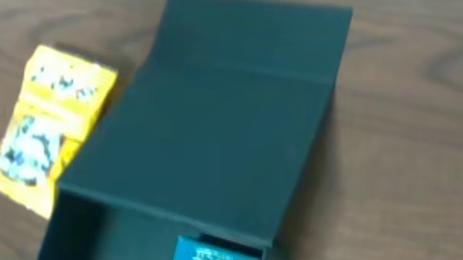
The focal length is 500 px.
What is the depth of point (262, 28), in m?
0.499
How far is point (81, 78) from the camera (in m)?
0.516
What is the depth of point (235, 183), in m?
0.403
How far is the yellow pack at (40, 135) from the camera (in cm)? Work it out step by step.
Physical size ≈ 16.5 cm
Edge pixels: (11, 197), (78, 56)
Size in pixels = √((78 − 11)² + (197 − 56)²) = 156 px
Distance = focal length × physical size / size in pixels = 500 × 16.5 / 156 = 52.9 cm
